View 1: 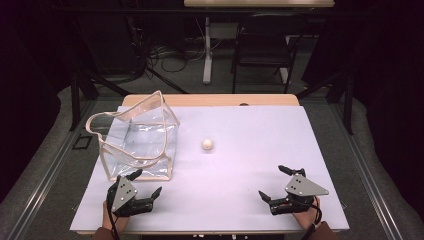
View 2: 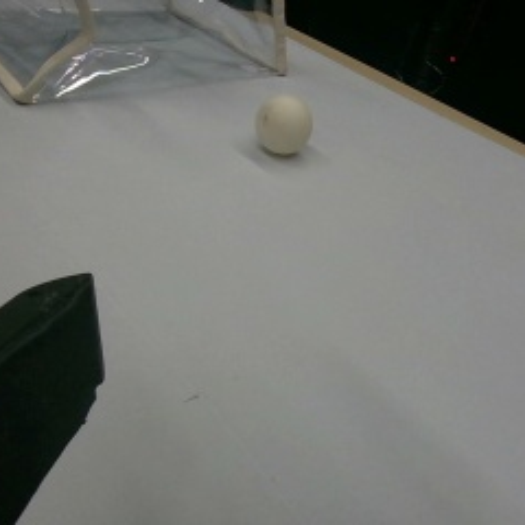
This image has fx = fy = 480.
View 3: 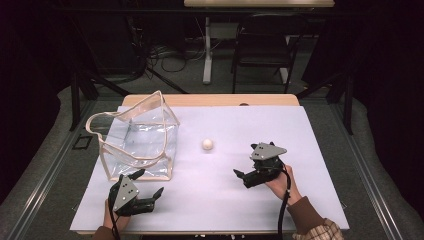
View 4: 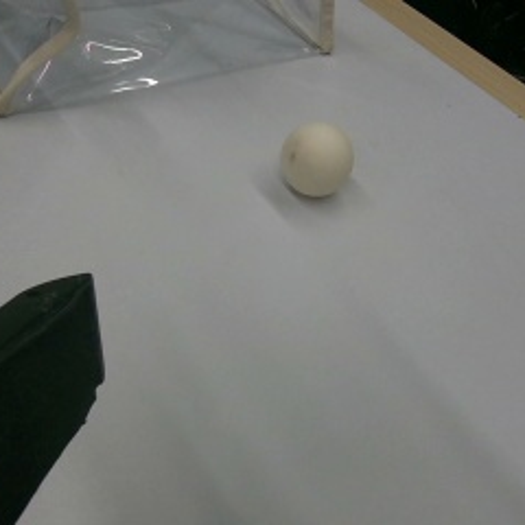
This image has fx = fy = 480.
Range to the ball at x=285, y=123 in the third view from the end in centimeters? That's 31.3 cm.
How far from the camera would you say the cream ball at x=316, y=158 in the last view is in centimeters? 24.2 cm, roughly.
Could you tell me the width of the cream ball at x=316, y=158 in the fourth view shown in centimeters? Approximately 3.8 cm.
